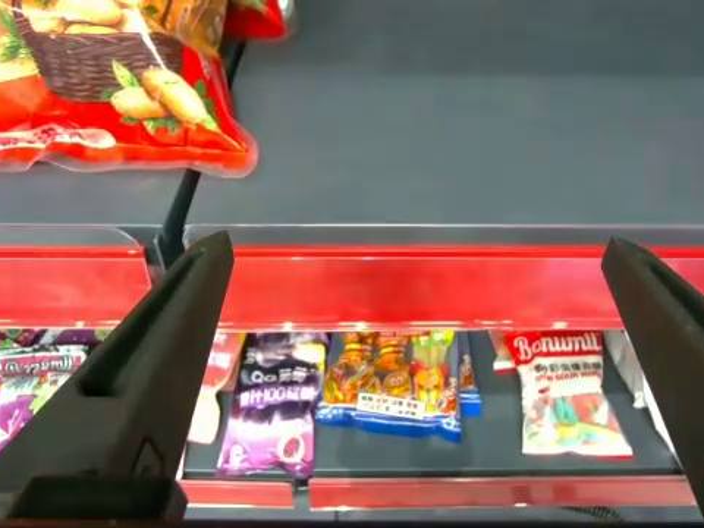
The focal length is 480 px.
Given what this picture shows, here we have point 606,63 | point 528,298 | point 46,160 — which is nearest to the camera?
point 528,298

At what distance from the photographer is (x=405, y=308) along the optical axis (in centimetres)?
18.6

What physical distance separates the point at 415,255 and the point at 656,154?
0.118 meters

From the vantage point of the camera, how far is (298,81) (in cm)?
24.8

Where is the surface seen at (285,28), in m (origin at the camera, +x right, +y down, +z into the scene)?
(-0.037, -0.133, 0.279)

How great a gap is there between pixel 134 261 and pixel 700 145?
0.239m

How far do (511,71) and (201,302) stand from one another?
20.9 cm

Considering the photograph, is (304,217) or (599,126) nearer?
(304,217)

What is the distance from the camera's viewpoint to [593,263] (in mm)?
173

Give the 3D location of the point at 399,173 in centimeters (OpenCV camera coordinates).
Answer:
(2.0, -3.7, 19.8)

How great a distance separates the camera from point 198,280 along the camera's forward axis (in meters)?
0.109

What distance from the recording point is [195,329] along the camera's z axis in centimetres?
10.6

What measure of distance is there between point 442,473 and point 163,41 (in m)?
0.415

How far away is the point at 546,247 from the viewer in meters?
0.175

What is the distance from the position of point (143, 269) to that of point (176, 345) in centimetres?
10.4

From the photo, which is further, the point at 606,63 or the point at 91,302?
the point at 606,63

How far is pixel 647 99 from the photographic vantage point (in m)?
0.225

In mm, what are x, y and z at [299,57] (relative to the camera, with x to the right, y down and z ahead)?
(-27, -110, 263)

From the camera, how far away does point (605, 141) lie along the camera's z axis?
20.7 cm

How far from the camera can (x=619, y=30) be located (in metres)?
0.268

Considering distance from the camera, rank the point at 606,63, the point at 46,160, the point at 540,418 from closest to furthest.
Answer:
the point at 46,160 < the point at 606,63 < the point at 540,418

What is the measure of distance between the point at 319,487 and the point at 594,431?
27.2 centimetres
